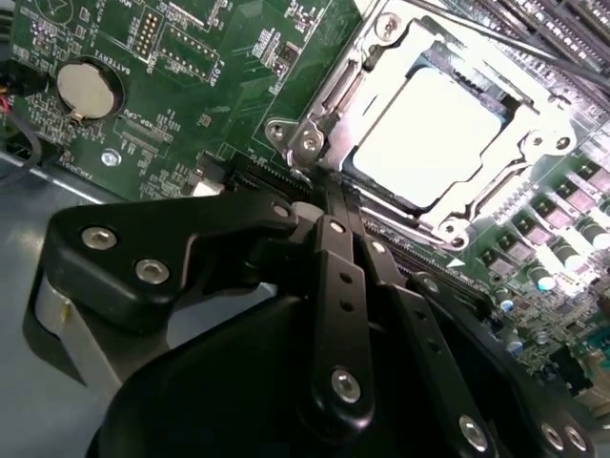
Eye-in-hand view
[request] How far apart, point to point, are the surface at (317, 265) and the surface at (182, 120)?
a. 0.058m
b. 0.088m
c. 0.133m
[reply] b
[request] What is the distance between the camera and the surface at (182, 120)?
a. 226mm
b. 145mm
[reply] b
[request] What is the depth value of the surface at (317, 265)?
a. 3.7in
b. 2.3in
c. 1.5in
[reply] a
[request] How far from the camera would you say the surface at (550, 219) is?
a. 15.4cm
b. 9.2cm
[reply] a
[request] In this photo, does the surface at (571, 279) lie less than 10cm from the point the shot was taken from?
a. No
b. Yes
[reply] a
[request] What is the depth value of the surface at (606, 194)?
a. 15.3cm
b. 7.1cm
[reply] a
